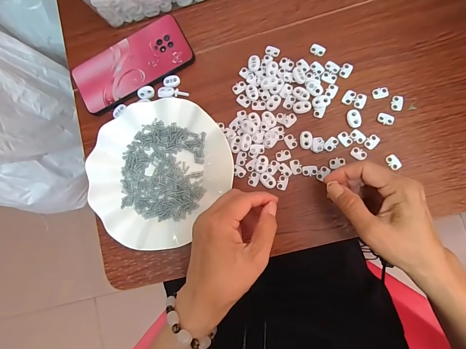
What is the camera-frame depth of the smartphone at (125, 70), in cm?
35.8
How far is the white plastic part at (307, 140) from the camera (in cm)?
33.1
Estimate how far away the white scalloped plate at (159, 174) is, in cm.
33.5
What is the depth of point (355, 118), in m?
0.325
